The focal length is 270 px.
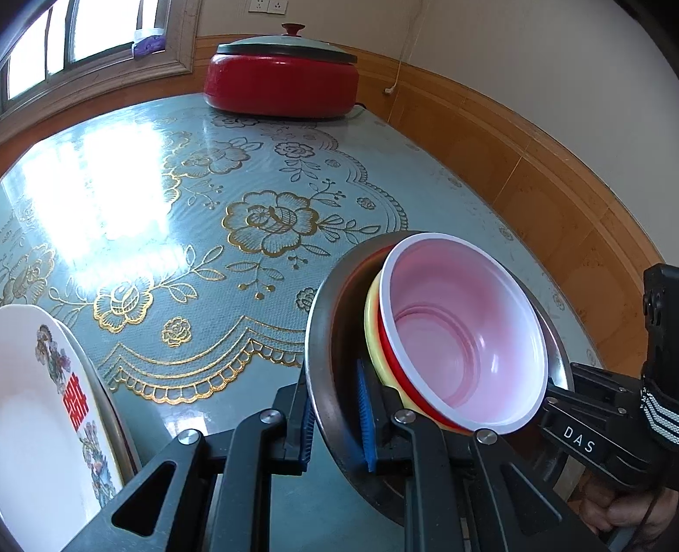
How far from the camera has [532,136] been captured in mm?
743

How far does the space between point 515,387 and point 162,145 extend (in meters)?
0.484

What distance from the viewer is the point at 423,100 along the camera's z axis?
46.52 inches

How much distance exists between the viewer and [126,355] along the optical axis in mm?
123

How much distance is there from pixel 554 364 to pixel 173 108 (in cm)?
73.9

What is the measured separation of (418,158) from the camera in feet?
1.447

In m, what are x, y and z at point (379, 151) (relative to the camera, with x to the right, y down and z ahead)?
(0.067, -0.210, 0.411)

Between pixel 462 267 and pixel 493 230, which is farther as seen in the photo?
pixel 493 230

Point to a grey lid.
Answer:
[308,44]

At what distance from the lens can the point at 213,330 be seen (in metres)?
0.153

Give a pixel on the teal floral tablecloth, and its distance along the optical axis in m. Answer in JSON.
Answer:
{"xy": [198, 216], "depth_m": 0.216}

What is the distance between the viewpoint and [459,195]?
1.245ft

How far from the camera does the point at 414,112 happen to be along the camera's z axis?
50.03 inches

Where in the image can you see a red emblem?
[76, 402]

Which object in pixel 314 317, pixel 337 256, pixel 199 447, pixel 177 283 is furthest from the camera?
pixel 337 256

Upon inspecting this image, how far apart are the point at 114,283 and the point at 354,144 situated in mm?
391

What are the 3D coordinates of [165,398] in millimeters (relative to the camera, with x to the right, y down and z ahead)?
(-99, 68, 116)

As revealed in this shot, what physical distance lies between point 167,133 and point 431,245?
0.440 m

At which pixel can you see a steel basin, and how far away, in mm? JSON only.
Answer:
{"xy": [325, 338], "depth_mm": 107}

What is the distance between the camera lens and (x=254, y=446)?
6.0 centimetres

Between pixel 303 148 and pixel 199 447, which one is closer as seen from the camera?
pixel 199 447
